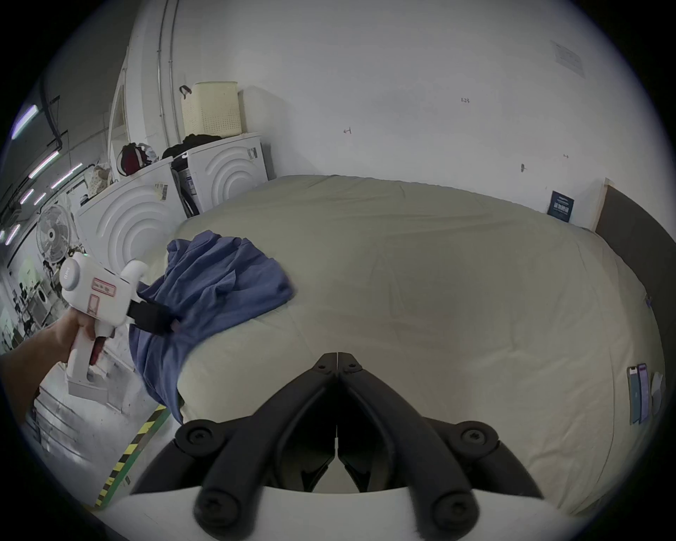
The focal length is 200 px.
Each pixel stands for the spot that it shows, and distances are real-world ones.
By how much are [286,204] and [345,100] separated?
78.0 cm

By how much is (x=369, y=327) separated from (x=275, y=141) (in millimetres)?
1501

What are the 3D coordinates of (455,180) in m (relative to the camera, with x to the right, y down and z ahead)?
(0.621, -0.478, 0.877)

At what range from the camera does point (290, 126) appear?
3.662 feet

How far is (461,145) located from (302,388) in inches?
45.47

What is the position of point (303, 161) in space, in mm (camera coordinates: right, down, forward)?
(-243, -758, 1246)

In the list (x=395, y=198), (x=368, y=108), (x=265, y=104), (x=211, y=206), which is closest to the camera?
(x=395, y=198)

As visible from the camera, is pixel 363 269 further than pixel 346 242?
No

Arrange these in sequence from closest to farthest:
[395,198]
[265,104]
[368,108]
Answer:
1. [395,198]
2. [368,108]
3. [265,104]

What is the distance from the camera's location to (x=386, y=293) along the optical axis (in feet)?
1.05

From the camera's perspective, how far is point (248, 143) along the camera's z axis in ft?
3.44

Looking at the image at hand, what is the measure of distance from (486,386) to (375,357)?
15.3 centimetres

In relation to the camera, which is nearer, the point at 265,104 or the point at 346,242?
the point at 346,242

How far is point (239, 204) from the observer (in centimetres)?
80.1

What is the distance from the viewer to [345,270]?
37.5 centimetres

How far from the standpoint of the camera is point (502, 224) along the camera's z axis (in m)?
0.48

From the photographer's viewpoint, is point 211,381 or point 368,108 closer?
point 211,381

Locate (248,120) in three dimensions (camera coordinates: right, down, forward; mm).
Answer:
(-720, -1200, 1201)

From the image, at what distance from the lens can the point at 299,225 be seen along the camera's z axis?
54.6cm

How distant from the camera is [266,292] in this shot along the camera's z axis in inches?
12.56

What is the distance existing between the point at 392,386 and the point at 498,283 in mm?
284

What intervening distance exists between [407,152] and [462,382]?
1.09 meters

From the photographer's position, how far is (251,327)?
0.945 ft
